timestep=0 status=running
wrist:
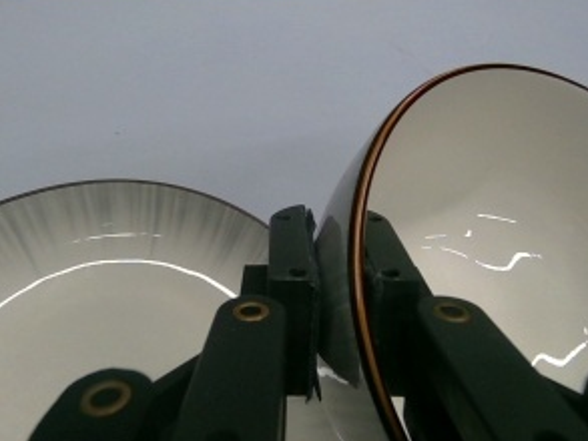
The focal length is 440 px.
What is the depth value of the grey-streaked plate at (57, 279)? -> 176 mm.
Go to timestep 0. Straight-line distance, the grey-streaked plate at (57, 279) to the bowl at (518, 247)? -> 170 mm
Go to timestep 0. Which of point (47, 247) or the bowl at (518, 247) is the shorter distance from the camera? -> Going with the bowl at (518, 247).
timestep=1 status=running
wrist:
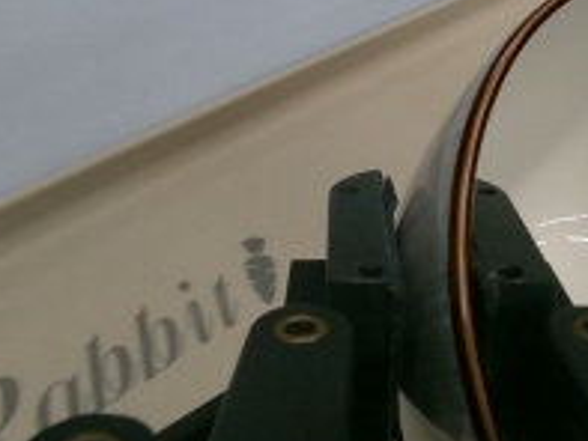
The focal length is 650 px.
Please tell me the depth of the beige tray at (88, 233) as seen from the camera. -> Around 181 mm.
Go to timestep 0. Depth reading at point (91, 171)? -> I'd estimate 217 mm.
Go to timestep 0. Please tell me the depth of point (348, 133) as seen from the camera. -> Estimated at 272 mm.
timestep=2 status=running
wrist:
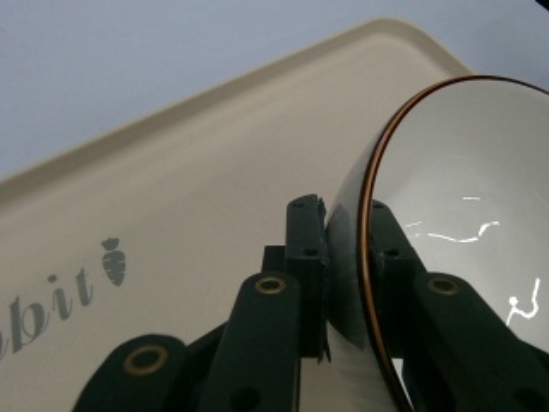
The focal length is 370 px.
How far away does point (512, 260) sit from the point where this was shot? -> It's roughly 117 mm from the lens.
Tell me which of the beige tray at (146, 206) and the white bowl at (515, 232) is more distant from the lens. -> That would be the beige tray.
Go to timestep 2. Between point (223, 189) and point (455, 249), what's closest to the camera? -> Point (455, 249) is nearer.
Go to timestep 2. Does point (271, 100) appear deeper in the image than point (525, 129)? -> yes
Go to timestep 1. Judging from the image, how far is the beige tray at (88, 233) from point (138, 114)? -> Roughly 44 mm in a straight line.
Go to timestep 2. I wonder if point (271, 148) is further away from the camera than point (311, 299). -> yes
